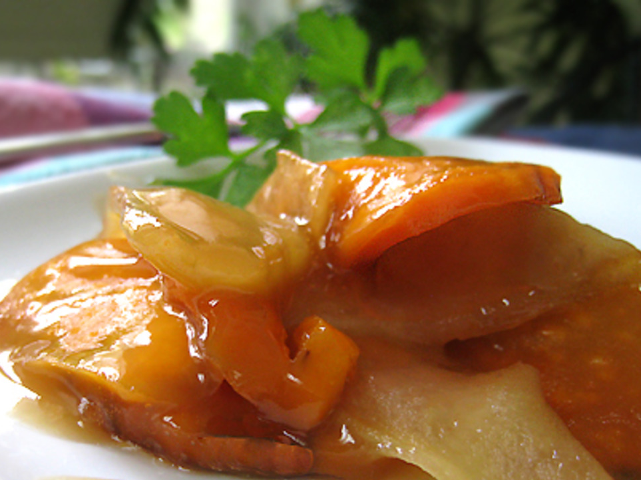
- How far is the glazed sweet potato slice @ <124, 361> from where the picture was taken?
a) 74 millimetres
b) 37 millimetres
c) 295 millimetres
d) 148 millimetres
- d
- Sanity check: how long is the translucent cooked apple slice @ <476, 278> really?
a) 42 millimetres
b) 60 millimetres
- b
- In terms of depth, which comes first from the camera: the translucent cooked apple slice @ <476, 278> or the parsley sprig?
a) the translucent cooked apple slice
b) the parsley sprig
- a
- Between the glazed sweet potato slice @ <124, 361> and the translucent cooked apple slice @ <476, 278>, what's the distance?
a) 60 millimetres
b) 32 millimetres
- a
